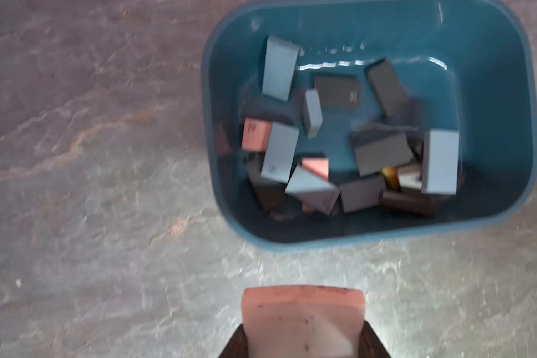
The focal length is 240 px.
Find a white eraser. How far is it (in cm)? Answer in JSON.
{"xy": [440, 158], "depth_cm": 18.7}
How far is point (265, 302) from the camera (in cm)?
8.6
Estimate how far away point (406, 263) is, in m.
0.244
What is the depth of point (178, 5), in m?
0.223
